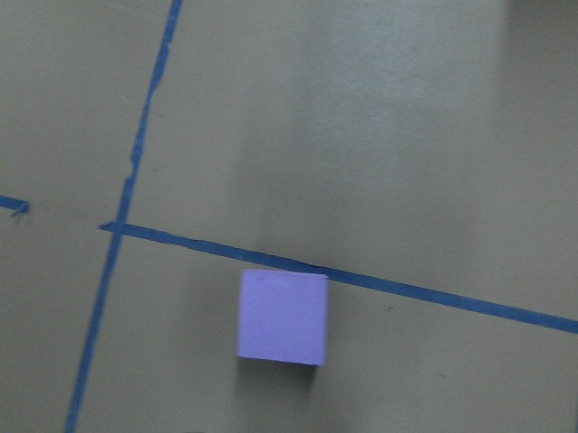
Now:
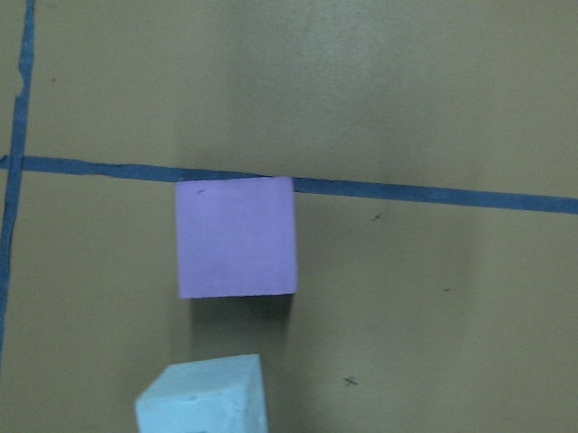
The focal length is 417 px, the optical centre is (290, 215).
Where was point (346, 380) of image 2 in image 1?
out of view
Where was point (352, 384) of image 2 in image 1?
out of view
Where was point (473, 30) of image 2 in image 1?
[534, 180]
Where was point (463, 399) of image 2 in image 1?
out of view
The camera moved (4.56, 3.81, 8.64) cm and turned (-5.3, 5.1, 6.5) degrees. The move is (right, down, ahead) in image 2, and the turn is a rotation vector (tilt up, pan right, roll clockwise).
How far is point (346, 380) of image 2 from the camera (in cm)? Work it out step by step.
In image 1: out of view, so can't triangulate
Estimated depth ≈ 27.1 cm
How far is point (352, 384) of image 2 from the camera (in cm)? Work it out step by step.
In image 1: out of view, so can't triangulate
Estimated depth ≈ 27.1 cm
